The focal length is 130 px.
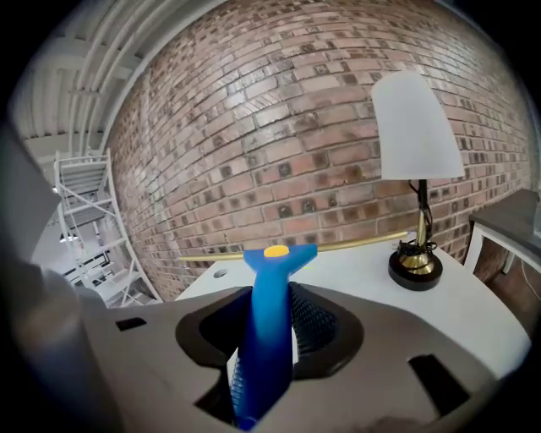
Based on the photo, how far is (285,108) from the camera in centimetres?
32.7

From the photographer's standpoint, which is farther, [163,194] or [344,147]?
[163,194]

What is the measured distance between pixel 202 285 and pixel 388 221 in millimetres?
661

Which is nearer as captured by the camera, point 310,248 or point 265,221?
point 310,248

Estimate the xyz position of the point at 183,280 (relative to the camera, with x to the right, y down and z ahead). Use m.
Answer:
(-0.608, 0.433, 0.712)

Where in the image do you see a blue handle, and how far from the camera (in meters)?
(270, 326), 0.071 meters

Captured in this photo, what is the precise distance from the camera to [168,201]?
555mm

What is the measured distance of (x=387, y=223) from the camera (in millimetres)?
337

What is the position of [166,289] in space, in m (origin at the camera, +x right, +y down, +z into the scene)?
(-0.957, 0.662, 0.869)

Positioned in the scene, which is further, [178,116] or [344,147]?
[178,116]

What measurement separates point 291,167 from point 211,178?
30.0 cm

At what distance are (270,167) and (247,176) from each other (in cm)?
8.7

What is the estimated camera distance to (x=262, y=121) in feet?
1.162

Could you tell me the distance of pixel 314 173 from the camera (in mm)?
362

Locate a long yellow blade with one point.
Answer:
[355,243]

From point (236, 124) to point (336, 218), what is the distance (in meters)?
0.458

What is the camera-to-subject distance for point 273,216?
1.411 ft

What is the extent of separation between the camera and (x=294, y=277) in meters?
0.333

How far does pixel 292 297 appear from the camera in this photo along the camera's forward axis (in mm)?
93
